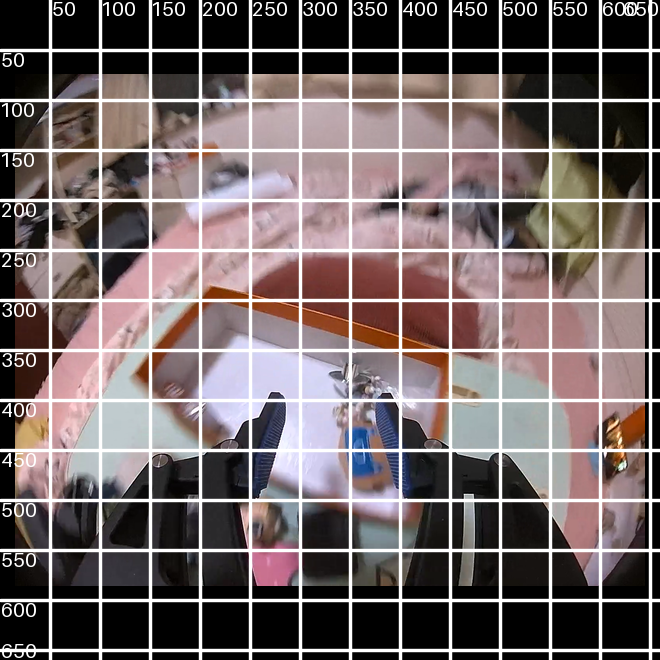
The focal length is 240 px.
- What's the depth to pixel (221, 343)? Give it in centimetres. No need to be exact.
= 26
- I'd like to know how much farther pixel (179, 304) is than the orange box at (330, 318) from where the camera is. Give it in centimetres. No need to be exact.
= 11
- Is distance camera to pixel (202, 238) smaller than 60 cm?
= No
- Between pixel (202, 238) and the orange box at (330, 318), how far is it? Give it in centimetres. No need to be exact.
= 90
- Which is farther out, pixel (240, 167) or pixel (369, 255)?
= pixel (240, 167)
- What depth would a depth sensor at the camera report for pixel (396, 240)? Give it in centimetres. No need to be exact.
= 47
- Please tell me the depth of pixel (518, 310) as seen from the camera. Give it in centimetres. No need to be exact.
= 52
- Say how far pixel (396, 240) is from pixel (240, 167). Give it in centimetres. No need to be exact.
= 121
